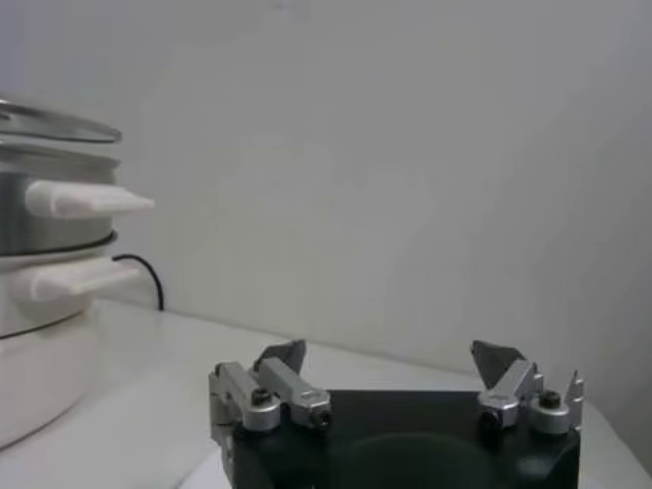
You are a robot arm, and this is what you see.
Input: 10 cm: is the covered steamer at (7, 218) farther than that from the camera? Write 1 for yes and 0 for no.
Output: 1
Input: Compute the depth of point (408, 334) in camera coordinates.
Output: roughly 59.0 cm
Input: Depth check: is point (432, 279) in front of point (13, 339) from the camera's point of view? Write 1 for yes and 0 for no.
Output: 0
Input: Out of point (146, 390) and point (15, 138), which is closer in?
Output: point (15, 138)
